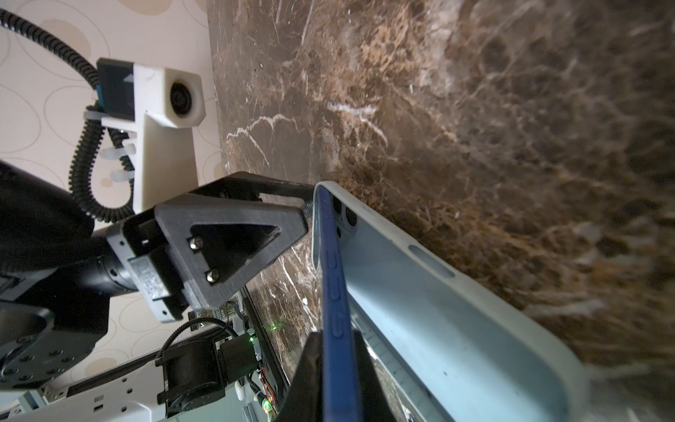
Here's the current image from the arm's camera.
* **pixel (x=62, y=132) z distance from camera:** 41.7 cm
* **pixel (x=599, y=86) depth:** 6.0 cm
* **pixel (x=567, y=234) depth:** 6.9 cm
